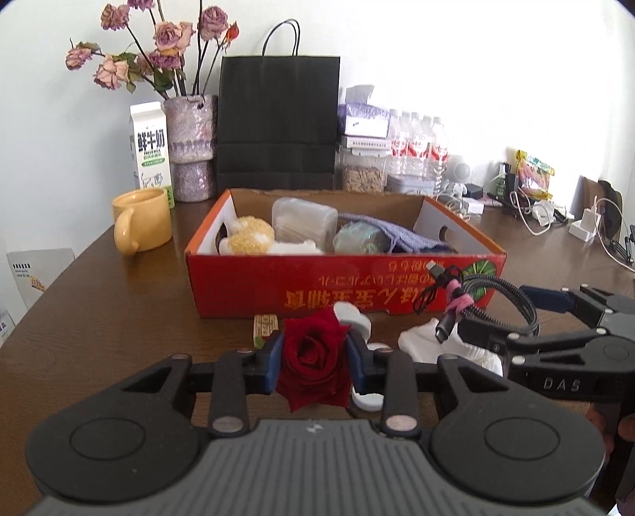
[request] depth from camera for the red cardboard box at (278,286)
(Unit: mm)
[reply] Approx. 260mm
[request] Say which is nearer to the lens: the brown counter at (99,318) or the yellow mug at (141,224).
[reply] The brown counter
[request] Is it the plush toy at (248,240) or the surface at (516,297) that's closer to the camera?
[reply] The surface at (516,297)
[request] For the surface at (218,28) and the surface at (532,438), whose distance to the camera is larger?
[reply] The surface at (218,28)
[request] I need to know: is the surface at (177,170) over 400mm from the camera? Return a boolean.
[reply] True
[request] How much distance separates the camera from the surface at (91,107)? (Unit: mm)
[reply] Approx. 546mm
[request] Measure the red cardboard box at (278,286) to the plush toy at (248,240), straight line. (Unit: mm)
[reply] Approx. 68mm
